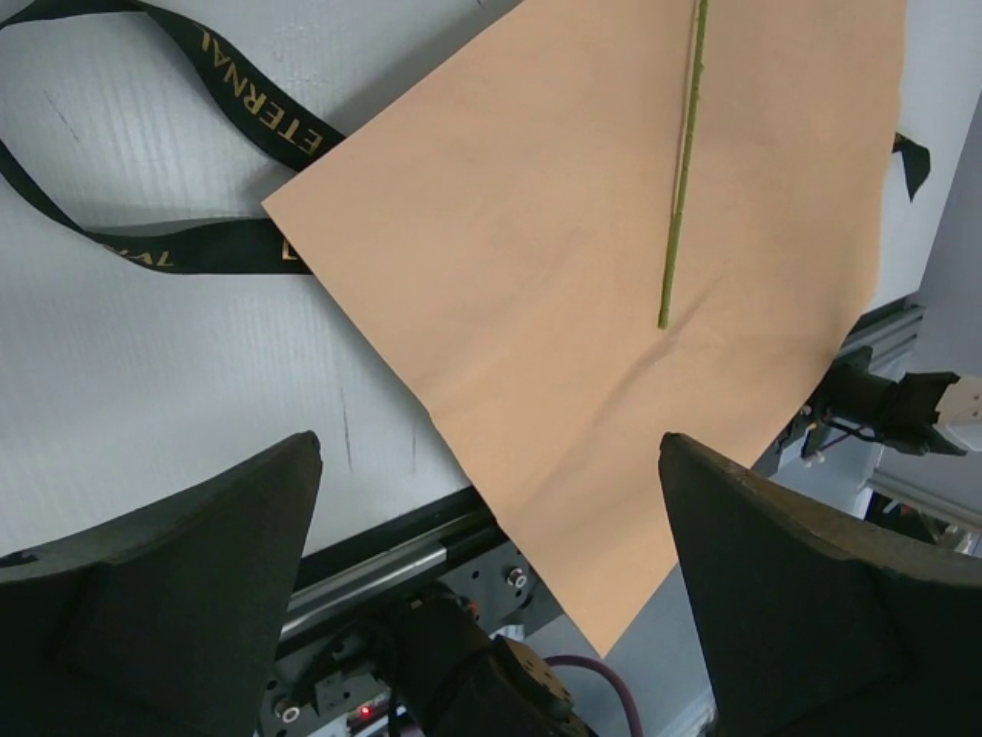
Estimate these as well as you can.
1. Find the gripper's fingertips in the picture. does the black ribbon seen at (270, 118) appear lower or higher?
higher
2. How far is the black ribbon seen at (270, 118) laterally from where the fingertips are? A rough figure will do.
9 cm to the left
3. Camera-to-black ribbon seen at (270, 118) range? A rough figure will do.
24 cm
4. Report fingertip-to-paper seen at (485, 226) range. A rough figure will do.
19 cm
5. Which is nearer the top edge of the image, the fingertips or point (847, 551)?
the fingertips
